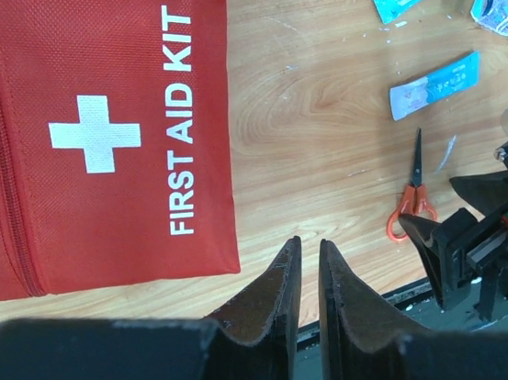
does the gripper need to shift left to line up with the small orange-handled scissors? no
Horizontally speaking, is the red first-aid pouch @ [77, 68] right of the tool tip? no
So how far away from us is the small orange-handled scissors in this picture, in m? Looks like 0.315 metres.
